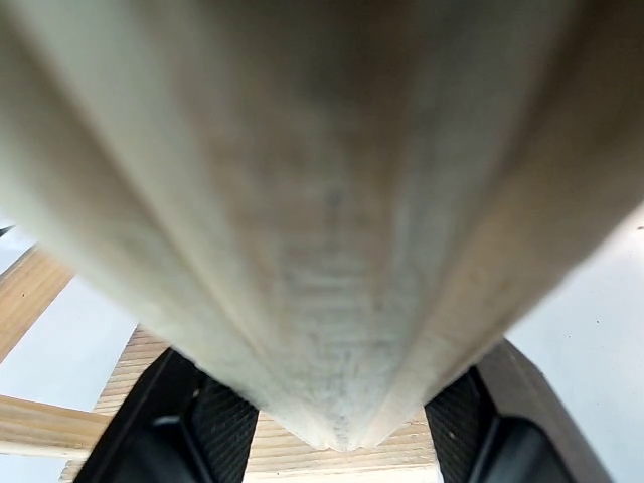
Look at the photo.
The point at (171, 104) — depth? ~3.4cm.
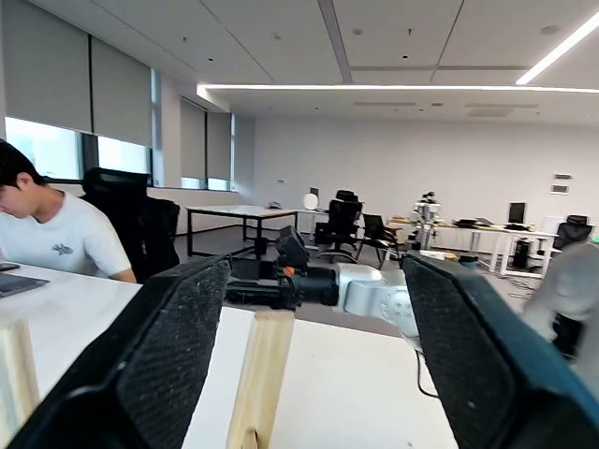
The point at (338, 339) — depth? ~64.2cm.
